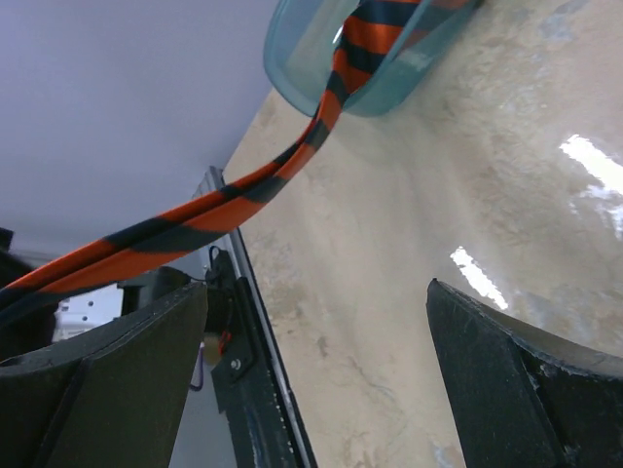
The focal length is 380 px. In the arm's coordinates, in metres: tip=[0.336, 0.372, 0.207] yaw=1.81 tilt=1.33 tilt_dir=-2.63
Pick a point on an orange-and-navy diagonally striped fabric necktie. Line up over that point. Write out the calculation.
Orange-and-navy diagonally striped fabric necktie: at (375, 21)
Spot straight below the gripper: (519, 324)
Gap right in the image ≈ -0.025 m
Gap up in the image ≈ 0.222 m
Image right, in the arm's axes = (cos(yaw), sin(yaw)) = (cos(1.81), sin(1.81)) = (-0.237, 0.972)
Image up, in the arm's axes = (-sin(yaw), cos(yaw)) = (-0.972, -0.237)
Move = gap right × image right + gap up × image up = -0.025 × (-0.237, 0.972) + 0.222 × (-0.972, -0.237) = (-0.210, -0.077) m
Goal = tip + move = (0.336, 0.372) + (-0.210, -0.077) = (0.126, 0.295) m
Distance to move = √((-0.210)² + (-0.077)²) = 0.224 m
Lined up already (within 0.02 m)? 0.224 ≥ 0.02, so no
